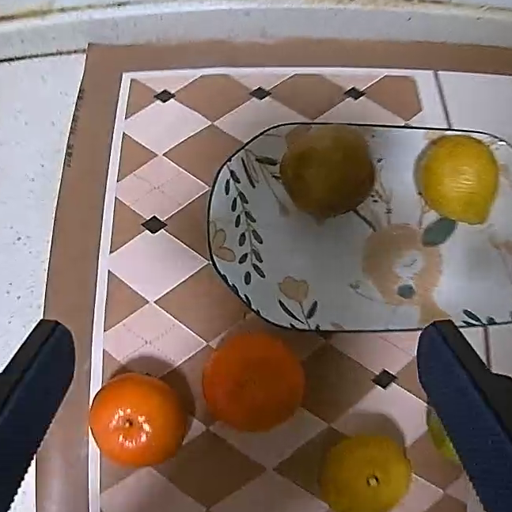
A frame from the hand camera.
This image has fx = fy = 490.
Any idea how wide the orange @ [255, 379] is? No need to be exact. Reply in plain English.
For the orange @ [255, 379], the width is 64 millimetres.
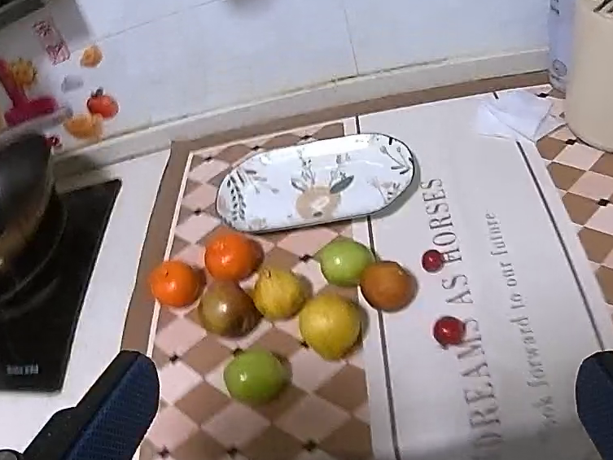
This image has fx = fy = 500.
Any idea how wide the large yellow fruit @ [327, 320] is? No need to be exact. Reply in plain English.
For the large yellow fruit @ [327, 320], the width is 66 millimetres.
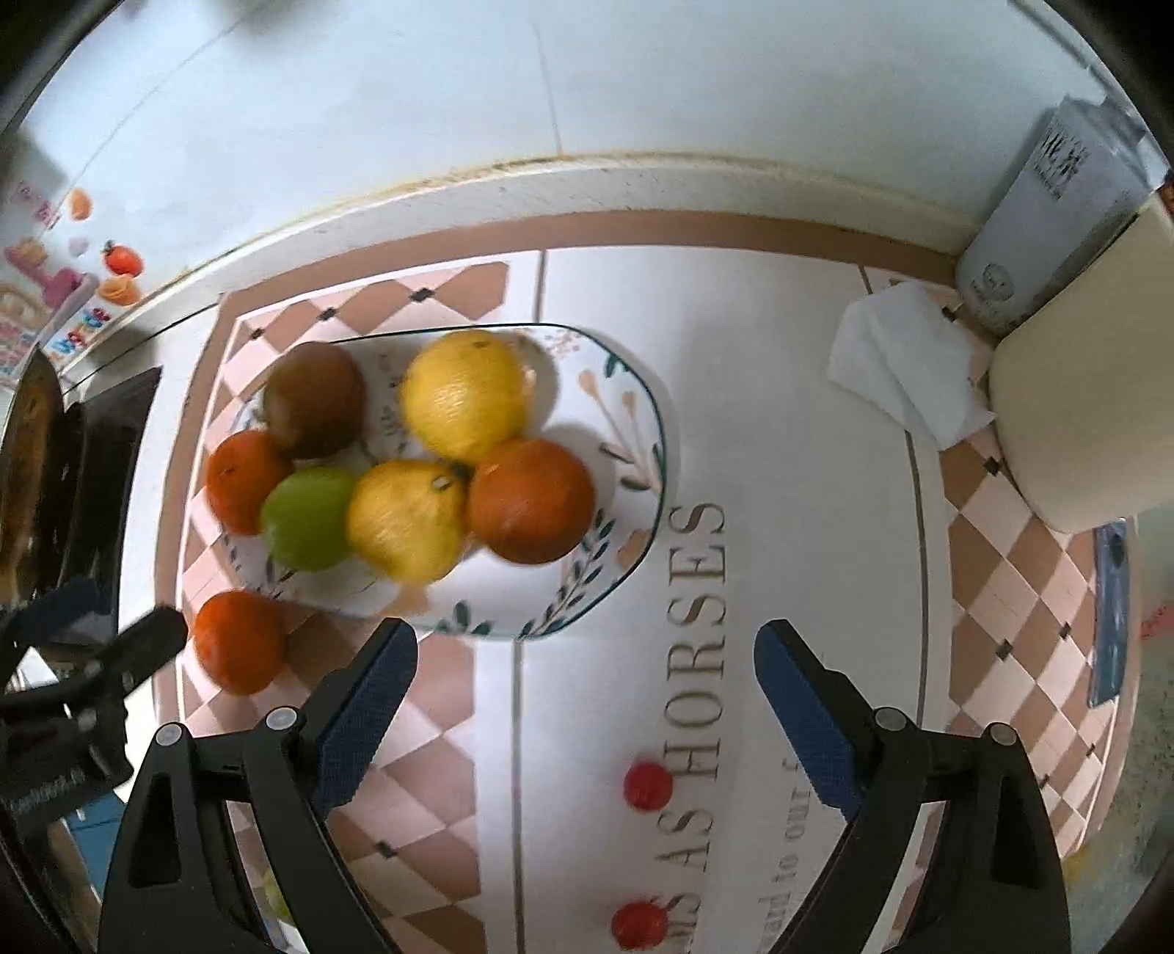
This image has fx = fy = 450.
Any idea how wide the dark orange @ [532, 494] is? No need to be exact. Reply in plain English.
For the dark orange @ [532, 494], the width is 51 millimetres.
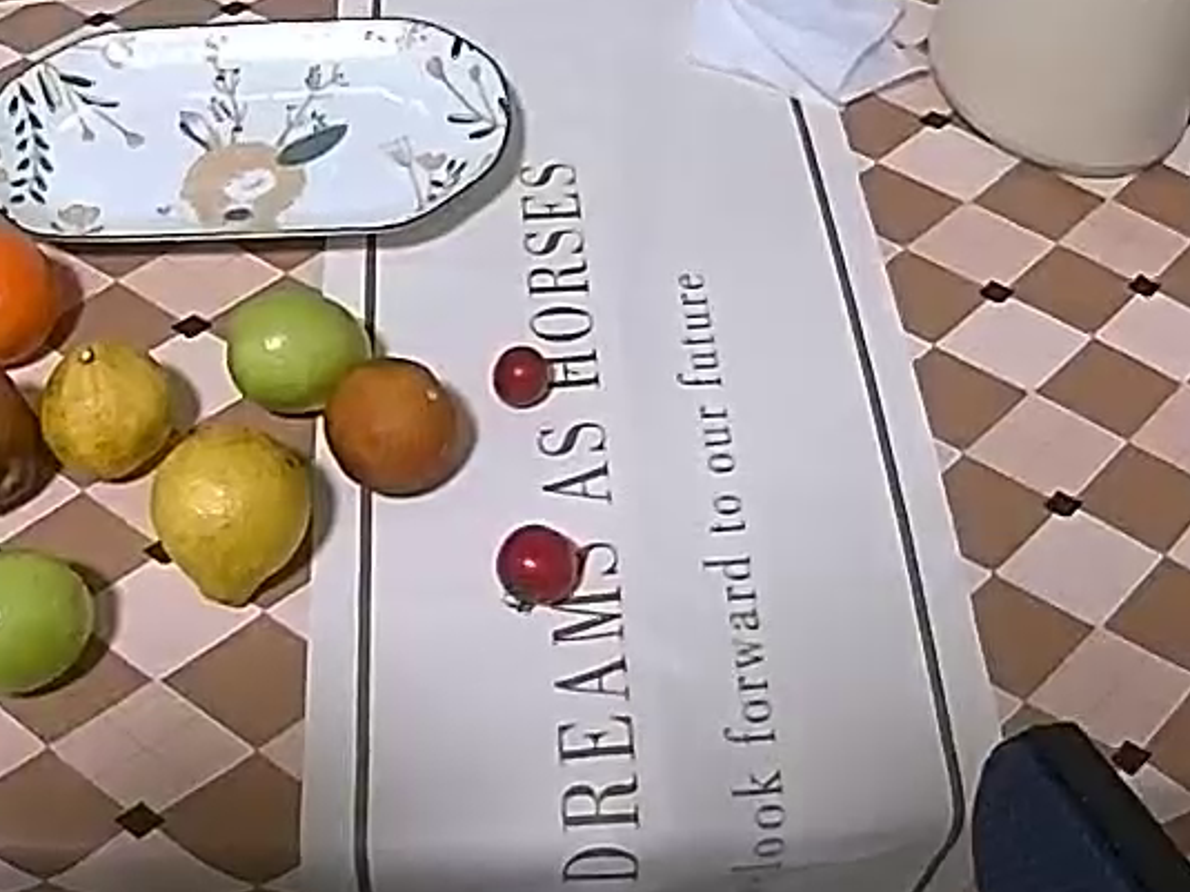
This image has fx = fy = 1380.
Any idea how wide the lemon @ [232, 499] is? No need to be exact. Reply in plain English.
For the lemon @ [232, 499], the width is 65 millimetres.
